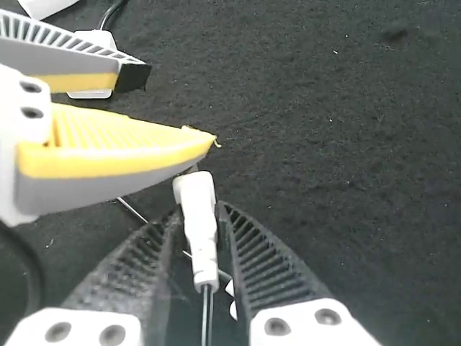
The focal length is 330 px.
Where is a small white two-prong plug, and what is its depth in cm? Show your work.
Position in the image: (198, 217)
Endpoints: (191, 173), (209, 285)
Size in pixels = √((209 − 191)² + (285 − 173)²) = 113 px
True size ≈ 4.0 cm
Distance = focal length × true size ÷ size in pixels = 330 × 4.0 ÷ 113 = 11.7 cm
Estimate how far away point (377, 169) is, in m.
0.208
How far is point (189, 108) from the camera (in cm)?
23.2
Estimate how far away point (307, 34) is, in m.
0.263
